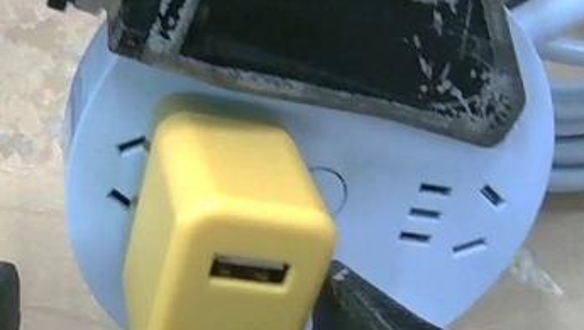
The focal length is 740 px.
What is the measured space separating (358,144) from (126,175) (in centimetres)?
4.7

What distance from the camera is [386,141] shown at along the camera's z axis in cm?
15.4

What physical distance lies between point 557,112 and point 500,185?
8.3 cm

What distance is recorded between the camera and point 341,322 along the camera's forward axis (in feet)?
0.414

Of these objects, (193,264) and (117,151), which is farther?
(117,151)

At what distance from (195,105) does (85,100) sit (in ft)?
0.082

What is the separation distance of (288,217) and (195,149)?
0.067 ft

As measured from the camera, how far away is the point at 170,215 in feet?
0.370

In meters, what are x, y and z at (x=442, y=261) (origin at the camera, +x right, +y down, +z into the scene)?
(0.034, 0.022, 0.176)

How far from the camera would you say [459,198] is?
16.8cm

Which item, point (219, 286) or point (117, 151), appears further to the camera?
point (117, 151)

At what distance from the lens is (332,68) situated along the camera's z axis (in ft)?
0.449

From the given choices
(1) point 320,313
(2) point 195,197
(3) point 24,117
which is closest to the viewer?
(2) point 195,197

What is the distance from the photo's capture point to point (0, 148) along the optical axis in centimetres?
34.4

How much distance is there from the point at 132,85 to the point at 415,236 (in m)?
0.074

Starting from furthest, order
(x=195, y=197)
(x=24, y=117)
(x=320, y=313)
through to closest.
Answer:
(x=24, y=117)
(x=320, y=313)
(x=195, y=197)

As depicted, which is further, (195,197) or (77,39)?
(77,39)

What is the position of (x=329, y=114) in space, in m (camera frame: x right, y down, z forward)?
(0.007, -0.010, 0.147)

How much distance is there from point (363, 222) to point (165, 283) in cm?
6.3

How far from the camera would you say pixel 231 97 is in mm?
138

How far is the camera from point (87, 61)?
0.509ft

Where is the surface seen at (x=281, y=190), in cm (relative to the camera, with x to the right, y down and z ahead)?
(-0.2, 0.4, 11.7)

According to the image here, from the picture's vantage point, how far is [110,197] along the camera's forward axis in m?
0.149
